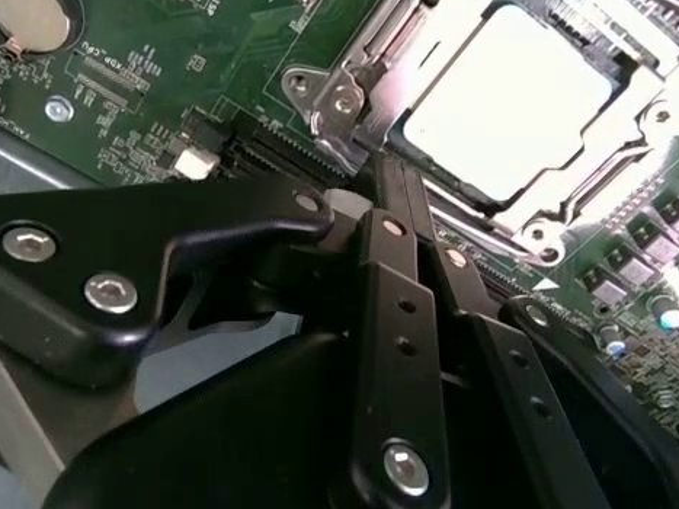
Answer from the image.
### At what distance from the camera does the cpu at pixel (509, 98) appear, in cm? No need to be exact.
The camera is 15 cm from the cpu at pixel (509, 98).

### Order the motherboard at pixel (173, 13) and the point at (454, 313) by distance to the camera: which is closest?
It's the point at (454, 313).

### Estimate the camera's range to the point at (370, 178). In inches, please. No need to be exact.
It's 6 in away.

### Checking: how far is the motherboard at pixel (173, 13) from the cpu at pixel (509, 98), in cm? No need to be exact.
Somewhere around 9 cm.

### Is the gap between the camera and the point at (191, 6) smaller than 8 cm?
No.

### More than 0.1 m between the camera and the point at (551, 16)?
Yes.

